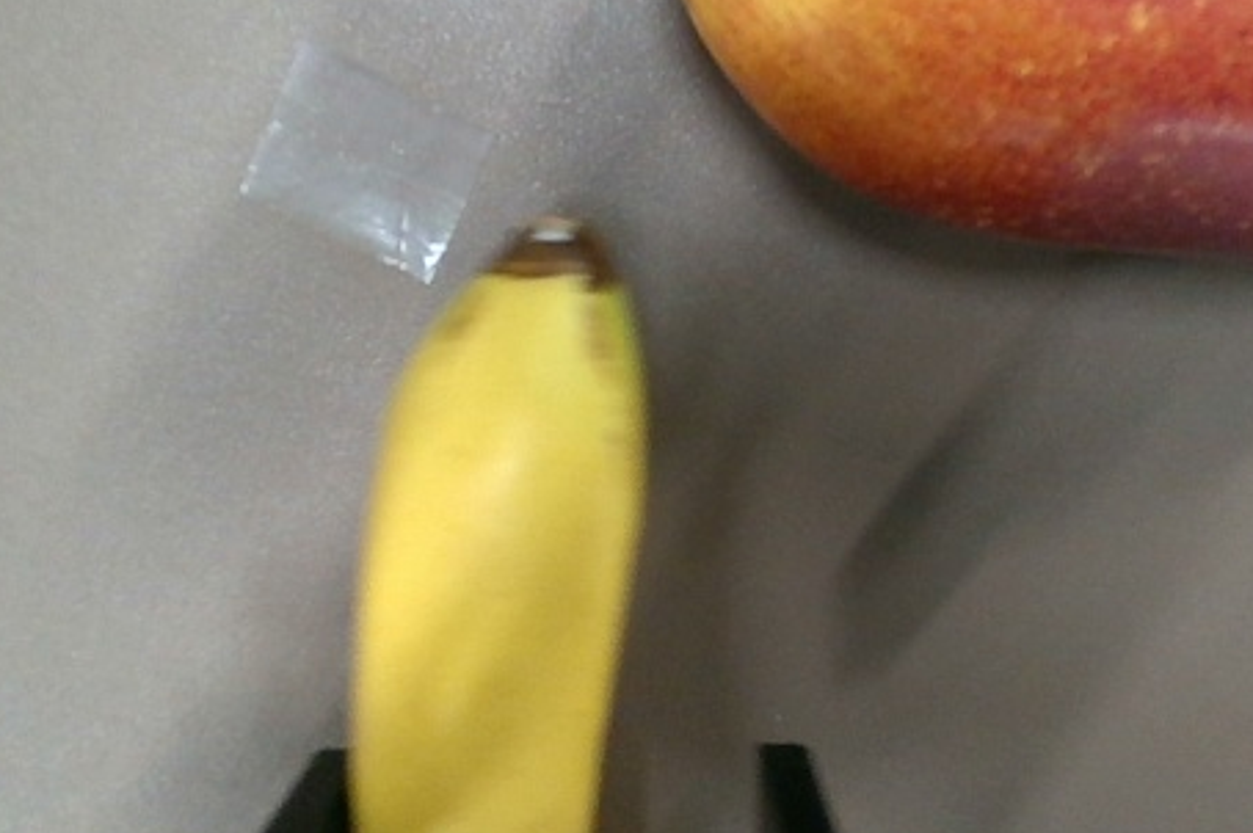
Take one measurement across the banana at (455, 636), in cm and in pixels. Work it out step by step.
True size ≈ 3.1 cm
Endpoints: (357, 640), (622, 631)
Size in the image = √((622 - 357)² + (640 - 631)²) = 265 px
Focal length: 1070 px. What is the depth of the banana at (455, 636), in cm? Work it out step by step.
Depth = focal length × true size / size in the image = 1070 × 3.1 / 265 = 12.5 cm
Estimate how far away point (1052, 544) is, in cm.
16.6
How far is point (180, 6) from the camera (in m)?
0.145
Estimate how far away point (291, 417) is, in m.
0.156
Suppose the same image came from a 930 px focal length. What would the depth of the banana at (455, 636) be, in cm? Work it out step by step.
Depth = focal length × true size / size in the image = 930 × 3.1 / 265 = 10.9 cm
